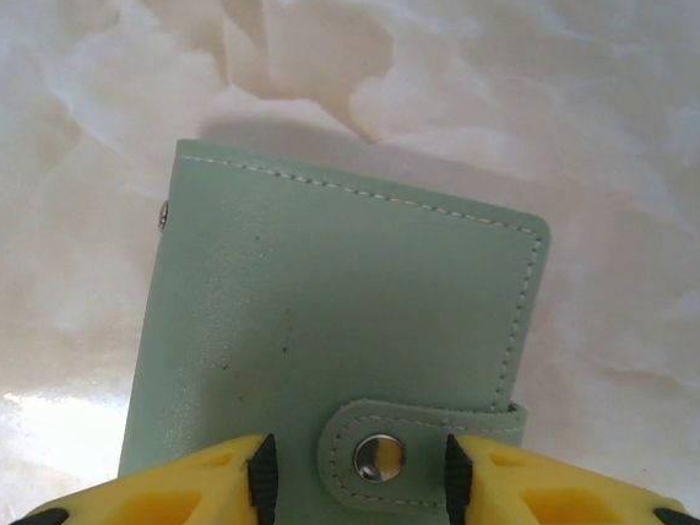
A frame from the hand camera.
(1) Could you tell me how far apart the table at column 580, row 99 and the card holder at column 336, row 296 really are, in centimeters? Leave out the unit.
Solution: 7.6
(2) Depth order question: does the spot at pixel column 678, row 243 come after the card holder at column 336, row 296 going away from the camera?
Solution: Yes
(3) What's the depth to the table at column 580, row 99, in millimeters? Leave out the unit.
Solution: 114
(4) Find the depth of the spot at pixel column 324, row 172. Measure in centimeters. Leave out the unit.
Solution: 9.4
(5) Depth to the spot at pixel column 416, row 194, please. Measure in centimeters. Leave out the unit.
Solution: 9.5
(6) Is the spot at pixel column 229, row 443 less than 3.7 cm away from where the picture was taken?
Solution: No
